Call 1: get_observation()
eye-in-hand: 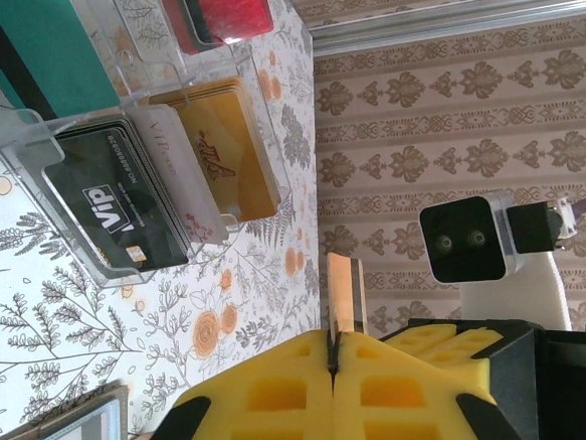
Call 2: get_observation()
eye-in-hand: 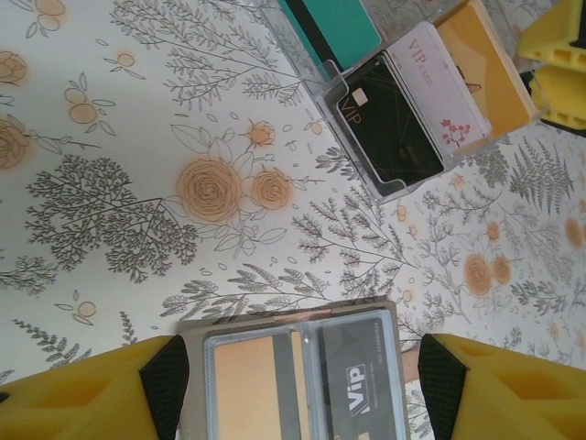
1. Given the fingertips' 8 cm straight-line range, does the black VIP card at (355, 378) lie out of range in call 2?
Yes
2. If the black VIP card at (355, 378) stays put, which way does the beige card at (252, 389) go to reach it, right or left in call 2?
Right
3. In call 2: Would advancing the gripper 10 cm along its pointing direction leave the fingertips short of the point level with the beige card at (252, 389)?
No
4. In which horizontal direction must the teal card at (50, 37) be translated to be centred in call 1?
Right
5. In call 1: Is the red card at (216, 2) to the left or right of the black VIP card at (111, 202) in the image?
Right
